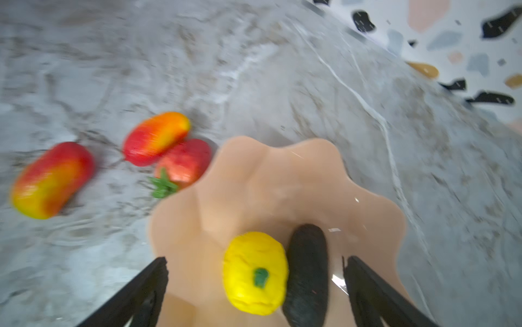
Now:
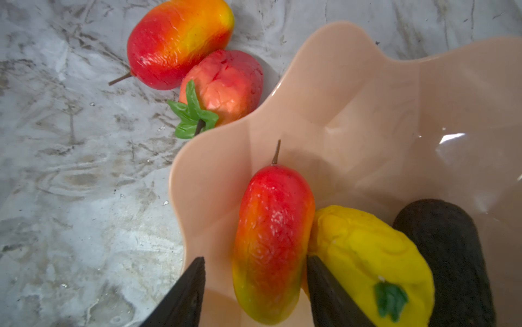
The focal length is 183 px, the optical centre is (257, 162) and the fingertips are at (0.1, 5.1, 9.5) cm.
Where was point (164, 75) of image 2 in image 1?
[145, 160]
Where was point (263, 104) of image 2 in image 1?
[205, 177]
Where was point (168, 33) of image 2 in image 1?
[148, 137]
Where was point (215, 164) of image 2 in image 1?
[177, 214]
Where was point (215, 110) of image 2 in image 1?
[176, 181]
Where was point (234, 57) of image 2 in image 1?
[190, 147]
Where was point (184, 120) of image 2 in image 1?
[158, 187]
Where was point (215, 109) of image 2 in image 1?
[176, 180]
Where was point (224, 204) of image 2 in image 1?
[183, 235]
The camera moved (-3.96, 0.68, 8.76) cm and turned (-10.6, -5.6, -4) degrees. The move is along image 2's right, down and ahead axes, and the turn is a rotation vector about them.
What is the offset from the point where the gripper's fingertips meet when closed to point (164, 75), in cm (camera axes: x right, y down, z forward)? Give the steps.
Match in image 1: (145, 160)
Lens distortion: small, but non-square pixels can throw off triangulation
Estimated depth ≈ 12.9 cm
Right of the camera ≈ -6.6 cm
Down from the camera ≈ -5.7 cm
From the fingertips = (right, down, depth) - fingertips = (-6.6, -5.7, 12.9) - (0.1, 5.1, 9.5) = (-6.7, -10.8, 3.4) cm
Between the fingers? no
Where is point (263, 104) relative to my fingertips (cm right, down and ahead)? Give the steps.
Match in image 1: (205, 177)
Lens distortion: small
With the camera's turn undone = (205, 177) rotated by (10.6, 5.6, 4) degrees = (224, 140)
Disparity in x = 224 - 263 = -39 px
Pixels from centre = 224 - 257 = -33 px
Depth = (focal length × move right - pixels from centre × move ahead) / disparity = (183 × (-3.96) - (-33) × 8.76) / (-39) = (-724.68 - (-289.08)) / (-39) = -435.6 / (-39) = 11.2 cm
Right of the camera ≈ 0.4 cm
Down from the camera ≈ -3.3 cm
From the fingertips = (right, down, depth) - fingertips = (0.4, -3.3, 11.2) - (0.1, 5.1, 9.5) = (0.3, -8.4, 1.7) cm
Between the fingers? no
